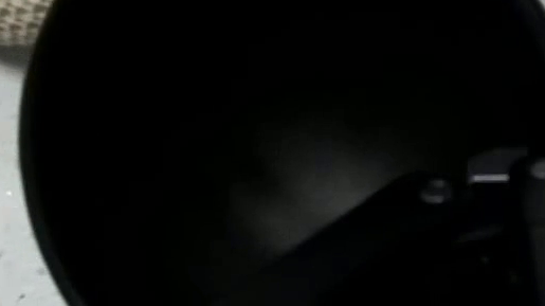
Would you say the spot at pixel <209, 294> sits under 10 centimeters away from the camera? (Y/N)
N
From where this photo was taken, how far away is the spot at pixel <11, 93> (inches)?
11.4 inches
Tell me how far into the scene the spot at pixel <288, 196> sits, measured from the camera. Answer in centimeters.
21.2 centimeters
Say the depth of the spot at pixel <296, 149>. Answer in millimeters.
210 millimeters
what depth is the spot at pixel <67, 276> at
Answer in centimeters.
18.6 centimeters
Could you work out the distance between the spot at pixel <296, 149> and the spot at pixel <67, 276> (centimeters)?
6.2 centimeters
